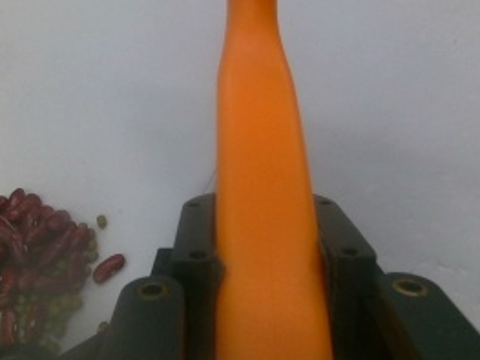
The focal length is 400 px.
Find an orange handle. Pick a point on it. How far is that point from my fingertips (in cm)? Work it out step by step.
Where the fingertips would meet: pixel (251, 225), depth ≈ 11.2 cm
Orange handle: pixel (272, 337), depth ≈ 7.3 cm
Forward = object depth − fingertip depth = 7.3 − 11.2 = -3.9 cm
Right of the fingertips ≈ 0.1 cm
Down from the fingertips ≈ 1.8 cm
Distance = √(forward² + right² + down²) = √((-3.9)² + 0.1² + 1.8²) = 4.3 cm
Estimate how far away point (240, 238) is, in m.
0.084
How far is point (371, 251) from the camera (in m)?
0.077
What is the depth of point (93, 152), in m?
0.193
